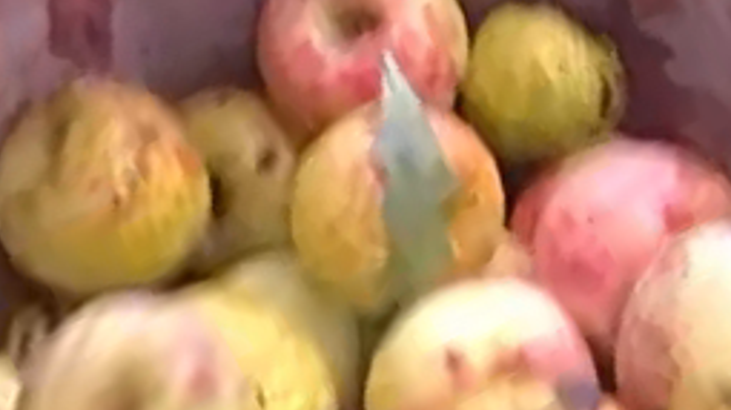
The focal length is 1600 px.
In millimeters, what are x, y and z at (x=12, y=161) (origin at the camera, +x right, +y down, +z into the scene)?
(-117, -14, 545)

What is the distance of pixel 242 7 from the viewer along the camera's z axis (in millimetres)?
591

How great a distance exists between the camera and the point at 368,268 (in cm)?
51.7

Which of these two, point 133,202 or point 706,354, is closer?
point 706,354

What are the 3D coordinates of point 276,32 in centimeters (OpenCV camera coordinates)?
(-3.1, -6.0, 56.8)

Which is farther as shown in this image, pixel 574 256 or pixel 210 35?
pixel 210 35

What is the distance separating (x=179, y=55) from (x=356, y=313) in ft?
0.415

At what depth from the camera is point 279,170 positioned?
0.571 meters

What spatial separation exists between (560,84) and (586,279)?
0.291 feet

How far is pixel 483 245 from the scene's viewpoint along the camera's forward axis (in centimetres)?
52.5

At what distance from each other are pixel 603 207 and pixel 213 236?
0.148 metres

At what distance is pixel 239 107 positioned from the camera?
1.910ft

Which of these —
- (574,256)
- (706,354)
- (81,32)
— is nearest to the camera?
(706,354)

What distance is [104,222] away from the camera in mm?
519

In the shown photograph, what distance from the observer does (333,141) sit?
0.521 meters

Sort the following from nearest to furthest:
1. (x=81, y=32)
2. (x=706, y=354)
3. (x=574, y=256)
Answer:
(x=706, y=354) → (x=574, y=256) → (x=81, y=32)

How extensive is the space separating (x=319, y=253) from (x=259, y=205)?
58mm

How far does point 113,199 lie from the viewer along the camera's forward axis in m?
0.521

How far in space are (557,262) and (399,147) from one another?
0.064 metres

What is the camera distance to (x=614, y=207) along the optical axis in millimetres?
504

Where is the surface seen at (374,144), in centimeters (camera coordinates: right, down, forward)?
(0.3, -1.9, 50.9)

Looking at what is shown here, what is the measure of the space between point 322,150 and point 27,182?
3.92 inches

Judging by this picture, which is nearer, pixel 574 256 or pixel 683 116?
pixel 574 256
